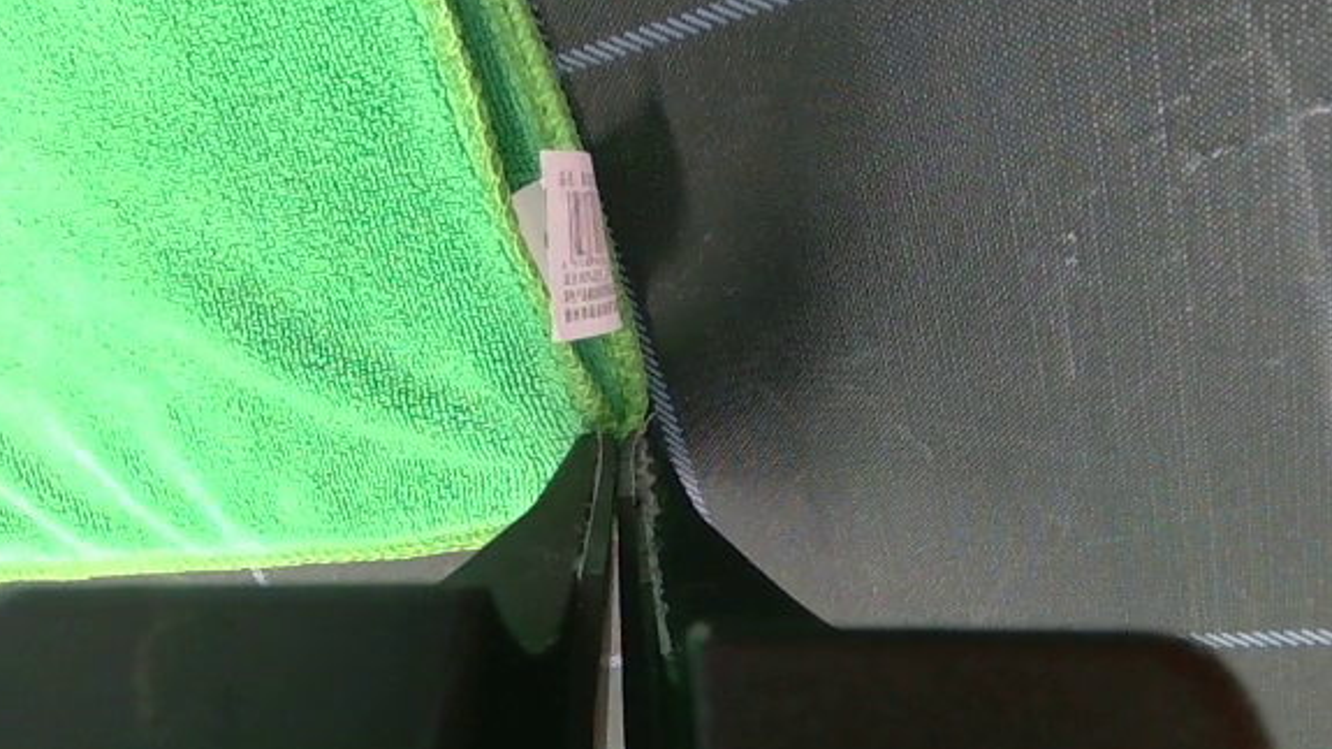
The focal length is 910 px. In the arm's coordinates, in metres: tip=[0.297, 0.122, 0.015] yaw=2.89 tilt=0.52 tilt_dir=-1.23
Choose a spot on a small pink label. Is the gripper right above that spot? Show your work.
Small pink label: pixel (580, 274)
Where the gripper would land: (618, 462)
Offset right in the picture ~ -0.004 m
Offset up in the picture ~ 0.035 m
Picture right, in the arm's axes = (cos(yaw), sin(yaw)) = (cos(2.89), sin(2.89)) = (-0.969, 0.249)
Picture up, in the arm's axes = (-sin(yaw), cos(yaw)) = (-0.249, -0.969)
Move = offset right * picture right + offset up * picture up = -0.004 * (-0.969, 0.249) + 0.035 * (-0.249, -0.969) = (-0.005, -0.035) m
Goal = tip + move = (0.297, 0.122) + (-0.005, -0.035) = (0.292, 0.087) m
Length of the move = sqrt((-0.005)**2 + (-0.035)**2) = 0.035 m
Lined up (within 0.02 m)? 0.035 >= 0.02, so no
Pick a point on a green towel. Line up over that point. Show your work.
Green towel: pixel (225, 91)
Where the gripper would land: (618, 462)
Offset right in the picture ~ -0.062 m
Offset up in the picture ~ 0.056 m
Picture right, in the arm's axes = (cos(yaw), sin(yaw)) = (cos(2.89), sin(2.89)) = (-0.969, 0.249)
Picture up, in the arm's axes = (-sin(yaw), cos(yaw)) = (-0.249, -0.969)
Move = offset right * picture right + offset up * picture up = -0.062 * (-0.969, 0.249) + 0.056 * (-0.249, -0.969) = (0.046, -0.070) m
Goal = tip + move = (0.297, 0.122) + (0.046, -0.070) = (0.343, 0.052) m
Length of the move = sqrt(0.046**2 + (-0.070)**2) = 0.084 m
Lined up already (within 0.02 m)? 0.084 >= 0.02, so no
